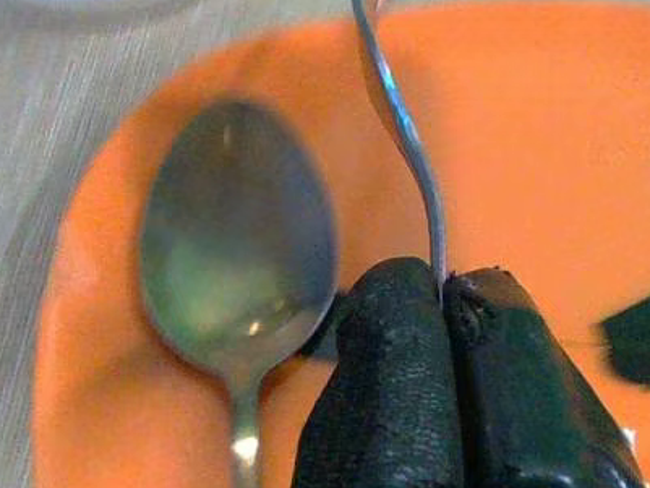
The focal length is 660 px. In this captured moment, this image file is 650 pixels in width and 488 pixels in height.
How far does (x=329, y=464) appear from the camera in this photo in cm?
6.2

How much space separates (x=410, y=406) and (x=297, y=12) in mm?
173

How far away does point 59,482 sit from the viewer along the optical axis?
0.133m

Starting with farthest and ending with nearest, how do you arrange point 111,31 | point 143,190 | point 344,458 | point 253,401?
1. point 111,31
2. point 143,190
3. point 253,401
4. point 344,458

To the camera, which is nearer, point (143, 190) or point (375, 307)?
point (375, 307)

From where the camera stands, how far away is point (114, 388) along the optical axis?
5.53 inches

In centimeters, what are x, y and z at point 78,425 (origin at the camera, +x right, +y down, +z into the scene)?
(-4.9, 3.7, 13.7)

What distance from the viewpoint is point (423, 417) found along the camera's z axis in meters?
0.063

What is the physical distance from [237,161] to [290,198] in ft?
0.054

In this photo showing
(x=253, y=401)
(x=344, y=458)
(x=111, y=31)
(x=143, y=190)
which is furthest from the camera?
(x=111, y=31)

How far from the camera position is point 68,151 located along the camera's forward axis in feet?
0.605

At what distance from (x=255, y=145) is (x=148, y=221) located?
3.0 cm

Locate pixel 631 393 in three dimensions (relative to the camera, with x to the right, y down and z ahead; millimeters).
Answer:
(68, 33, 140)

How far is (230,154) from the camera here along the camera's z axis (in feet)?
0.520

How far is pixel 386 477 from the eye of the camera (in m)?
0.058

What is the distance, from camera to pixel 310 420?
0.228 feet

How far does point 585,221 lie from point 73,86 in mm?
148

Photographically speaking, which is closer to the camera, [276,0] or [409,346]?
[409,346]

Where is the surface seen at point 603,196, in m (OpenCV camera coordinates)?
(0.072, -0.012, 0.165)

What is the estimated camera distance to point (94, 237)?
155 mm

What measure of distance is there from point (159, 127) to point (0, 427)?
77 millimetres

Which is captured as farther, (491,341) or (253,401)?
(253,401)

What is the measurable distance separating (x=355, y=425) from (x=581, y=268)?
0.110m
